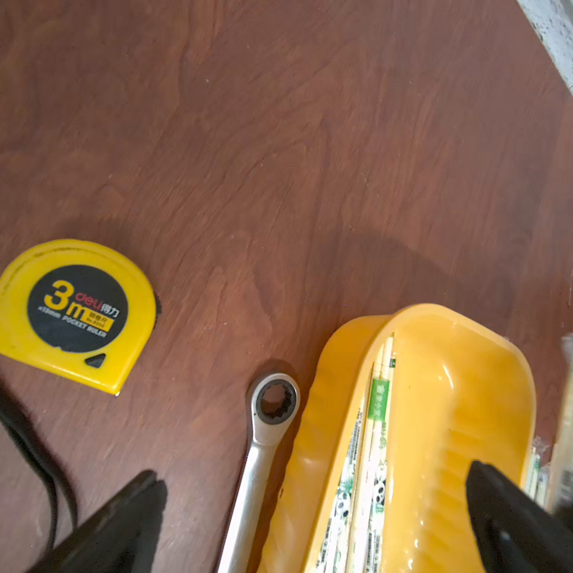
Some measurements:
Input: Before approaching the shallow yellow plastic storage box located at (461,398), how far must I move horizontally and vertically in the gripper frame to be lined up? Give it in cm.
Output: Right by 11.5 cm, then down by 10.5 cm.
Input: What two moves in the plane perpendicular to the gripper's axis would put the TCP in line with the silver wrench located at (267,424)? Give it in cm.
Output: Left by 3.3 cm, then down by 6.7 cm.
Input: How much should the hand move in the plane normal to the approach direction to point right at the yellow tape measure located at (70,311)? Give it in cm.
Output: Left by 10.4 cm, then up by 2.1 cm.
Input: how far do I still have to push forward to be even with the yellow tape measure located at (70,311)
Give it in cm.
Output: 5.2 cm.
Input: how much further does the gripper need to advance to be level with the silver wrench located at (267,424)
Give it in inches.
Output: 3.0 in.
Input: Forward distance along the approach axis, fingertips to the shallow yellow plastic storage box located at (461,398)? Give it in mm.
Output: 134 mm.
